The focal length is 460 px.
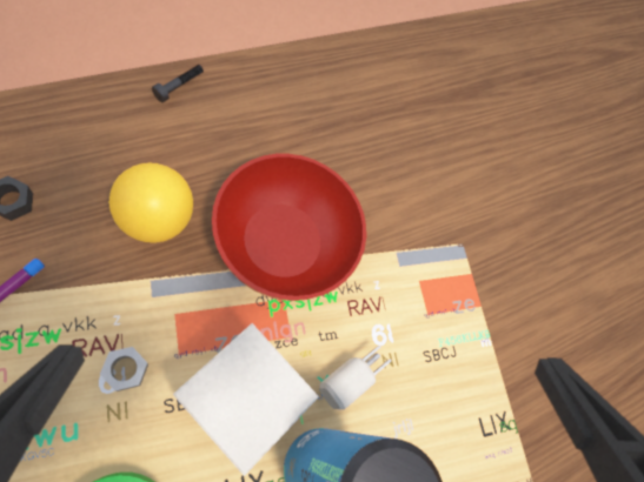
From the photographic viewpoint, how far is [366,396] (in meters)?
0.351

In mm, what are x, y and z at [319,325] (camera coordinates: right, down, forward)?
(-2, 66, 360)

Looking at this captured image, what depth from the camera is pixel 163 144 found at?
377 millimetres

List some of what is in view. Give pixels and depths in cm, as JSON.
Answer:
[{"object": "block", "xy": [246, 397], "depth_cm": 27.0}, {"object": "ball", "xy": [151, 202], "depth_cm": 30.2}, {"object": "bowl", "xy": [289, 227], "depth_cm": 37.7}, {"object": "plug", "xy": [351, 380], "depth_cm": 32.4}, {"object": "nut", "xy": [113, 361], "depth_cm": 30.0}]

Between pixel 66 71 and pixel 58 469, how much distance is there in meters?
1.324

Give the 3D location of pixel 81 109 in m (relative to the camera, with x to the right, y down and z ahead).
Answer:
(-0.193, -0.105, 0.368)

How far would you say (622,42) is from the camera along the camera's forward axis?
588mm

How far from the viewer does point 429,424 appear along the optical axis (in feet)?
1.170

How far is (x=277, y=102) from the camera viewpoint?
0.420 meters

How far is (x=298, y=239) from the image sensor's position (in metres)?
0.376

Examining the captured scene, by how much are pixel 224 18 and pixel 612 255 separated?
142.5 cm

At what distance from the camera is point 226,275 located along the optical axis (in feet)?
1.160

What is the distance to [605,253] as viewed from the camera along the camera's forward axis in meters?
0.464
